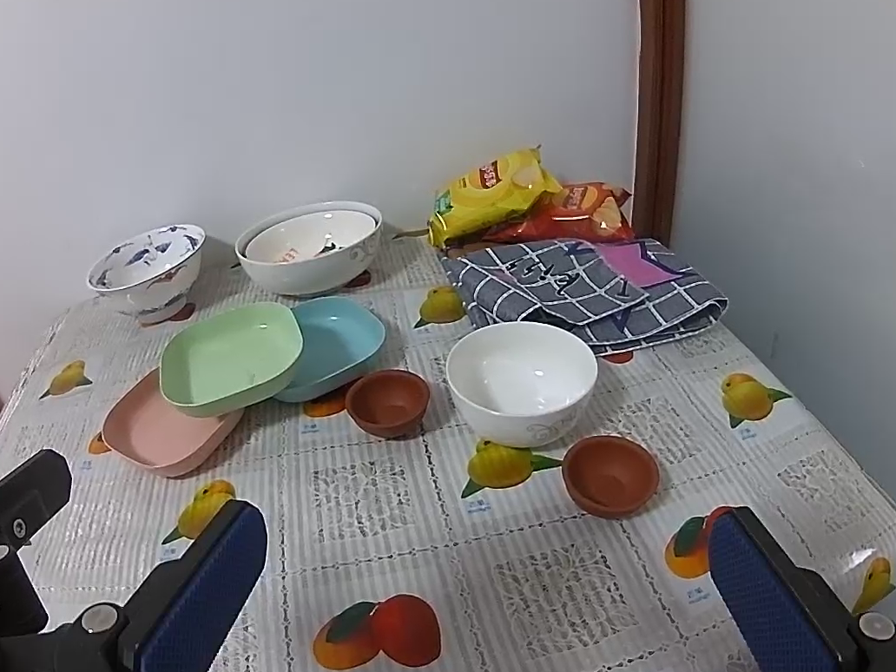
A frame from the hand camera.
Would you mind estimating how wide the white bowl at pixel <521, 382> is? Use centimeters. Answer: 11.8 cm
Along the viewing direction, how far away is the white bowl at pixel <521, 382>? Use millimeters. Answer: 474 mm
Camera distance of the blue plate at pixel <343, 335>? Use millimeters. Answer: 560 mm
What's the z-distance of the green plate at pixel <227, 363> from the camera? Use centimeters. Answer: 48.1 cm
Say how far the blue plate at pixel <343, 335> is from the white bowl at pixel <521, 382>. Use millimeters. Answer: 208 mm
